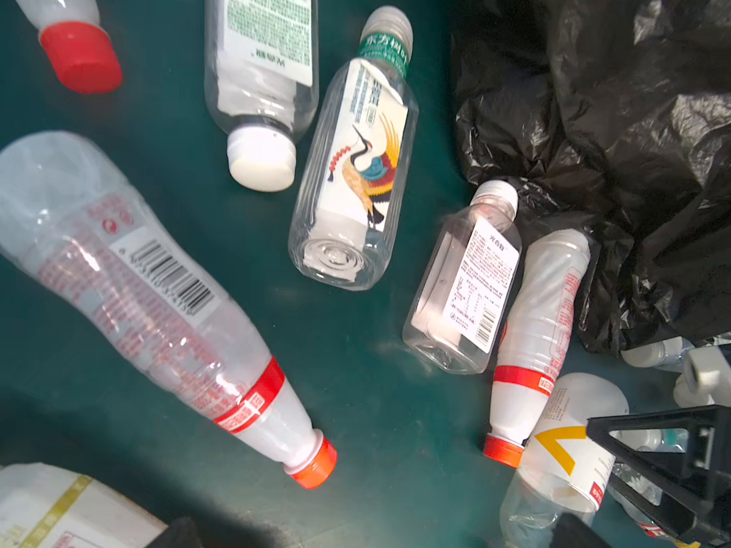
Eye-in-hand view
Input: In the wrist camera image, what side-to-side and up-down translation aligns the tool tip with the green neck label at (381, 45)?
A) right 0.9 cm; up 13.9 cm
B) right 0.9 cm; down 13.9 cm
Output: A
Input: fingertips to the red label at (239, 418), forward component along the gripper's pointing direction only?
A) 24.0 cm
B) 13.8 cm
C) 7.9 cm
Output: C
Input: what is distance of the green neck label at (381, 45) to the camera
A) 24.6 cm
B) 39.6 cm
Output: A
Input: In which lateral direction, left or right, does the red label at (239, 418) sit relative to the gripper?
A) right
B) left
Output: B
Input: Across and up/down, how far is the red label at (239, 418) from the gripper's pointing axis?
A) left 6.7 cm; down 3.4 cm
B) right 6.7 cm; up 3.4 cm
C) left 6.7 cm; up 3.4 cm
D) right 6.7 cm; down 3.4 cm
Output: A
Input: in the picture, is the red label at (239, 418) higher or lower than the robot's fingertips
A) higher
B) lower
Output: A
